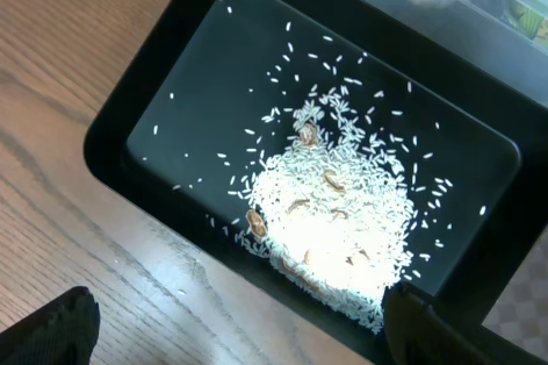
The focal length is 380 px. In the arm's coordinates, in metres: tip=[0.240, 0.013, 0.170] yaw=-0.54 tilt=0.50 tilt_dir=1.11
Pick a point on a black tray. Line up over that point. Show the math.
Black tray: at (541, 165)
Going straight down, the gripper lands at: (245, 229)
Gap right in the image ≈ 0.196 m
Gap up in the image ≈ 0.048 m
Image right, in the arm's axes = (cos(yaw), sin(yaw)) = (cos(-0.54), sin(-0.54)) = (0.858, -0.514)
Image up, in the arm's axes = (-sin(yaw), cos(yaw)) = (0.514, 0.858)
Move = gap right * image right + gap up * image up = 0.196 * (0.858, -0.514) + 0.048 * (0.514, 0.858) = (0.193, -0.060) m
Target = tip + move = (0.240, 0.013) + (0.193, -0.060) = (0.433, -0.047) m
Length of the move = sqrt(0.193^2 + (-0.060)^2) = 0.202 m
Already lined up (within 0.02 m)? 0.202 >= 0.02, so no
